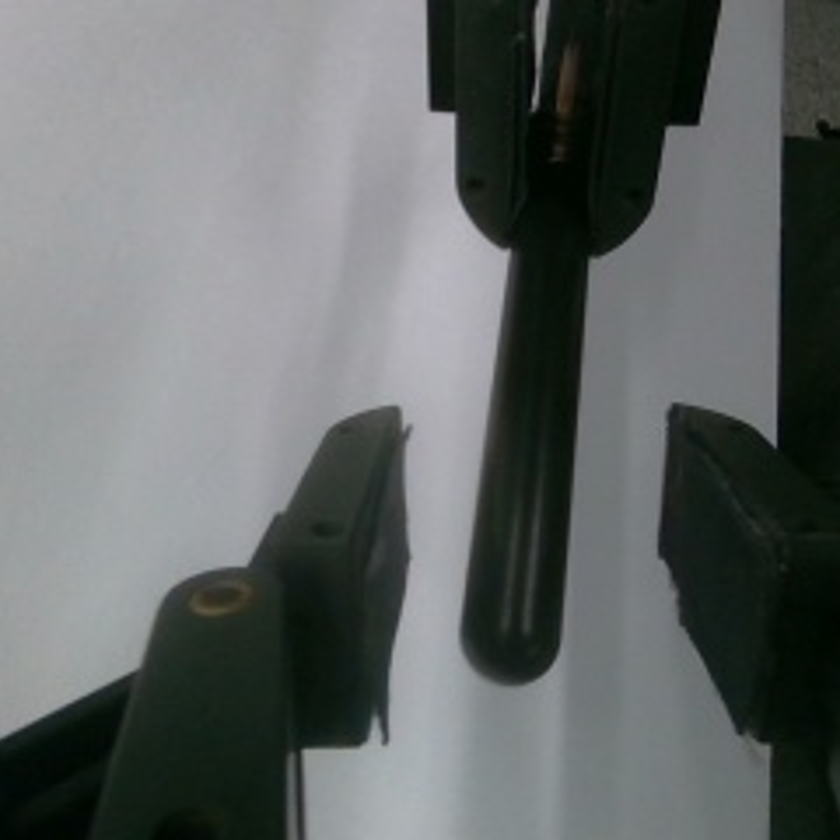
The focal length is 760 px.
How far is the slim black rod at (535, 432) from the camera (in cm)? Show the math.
Real span ≈ 1.1 cm
Edge pixels: (486, 426), (573, 437)
Span in pixels = sqrt((573 - 486)^2 + (437 - 426)^2) = 88 px
Distance = focal length * real span / span in pixels = 760 * 1.1 / 88 = 9.5 cm
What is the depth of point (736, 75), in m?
0.22
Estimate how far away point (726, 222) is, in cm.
20.5
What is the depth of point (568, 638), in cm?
16.7
